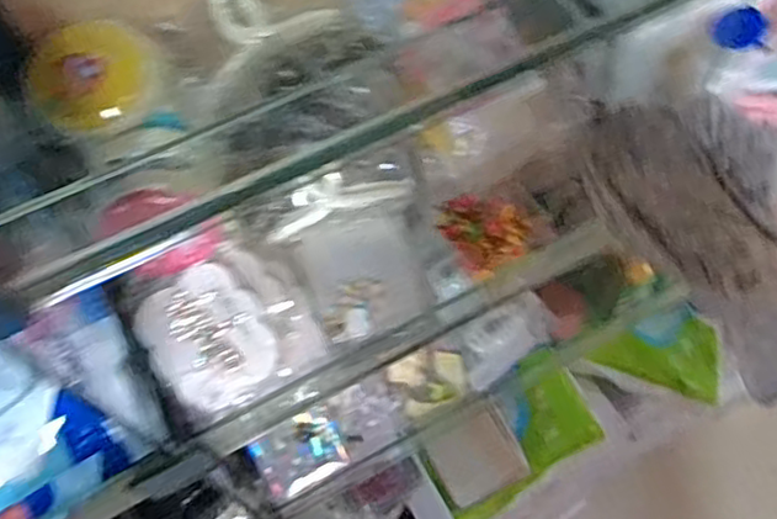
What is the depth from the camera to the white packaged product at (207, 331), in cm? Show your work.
Edges: (170, 279), (247, 403)
Real size across the view: about 8.9 cm
Size in the image = sqrt((247 - 170)^2 + (403 - 279)^2) = 146 px
Focal length: about 770 px
Depth = focal length * real size / size in the image = 770 * 8.9 / 146 = 46.9 cm
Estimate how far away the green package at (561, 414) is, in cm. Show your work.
Edges: (519, 364), (570, 458)
Real size across the view: about 12.1 cm
Size in the image = sqrt((570 - 519)^2 + (458 - 364)^2) = 107 px
Depth = focal length * real size / size in the image = 770 * 12.1 / 107 = 87.1 cm
